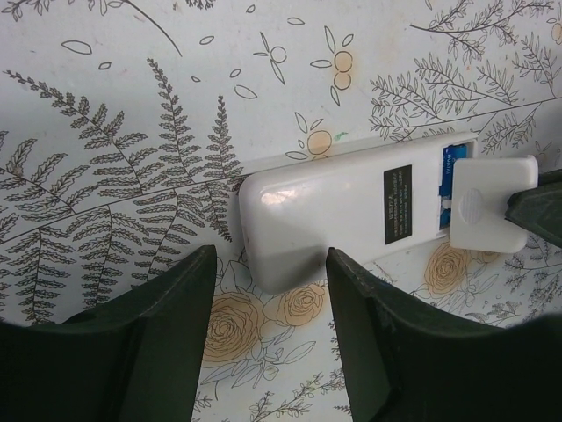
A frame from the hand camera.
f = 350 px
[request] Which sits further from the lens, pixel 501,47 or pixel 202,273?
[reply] pixel 501,47
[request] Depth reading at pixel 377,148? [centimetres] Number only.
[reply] 16.3
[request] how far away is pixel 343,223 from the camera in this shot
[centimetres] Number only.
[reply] 15.3
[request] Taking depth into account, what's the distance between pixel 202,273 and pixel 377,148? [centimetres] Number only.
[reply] 9.9
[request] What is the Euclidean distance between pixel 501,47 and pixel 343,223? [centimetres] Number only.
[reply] 13.9
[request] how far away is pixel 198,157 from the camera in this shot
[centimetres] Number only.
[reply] 13.8
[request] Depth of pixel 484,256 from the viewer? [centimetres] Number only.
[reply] 23.2
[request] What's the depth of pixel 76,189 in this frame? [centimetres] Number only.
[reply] 12.4
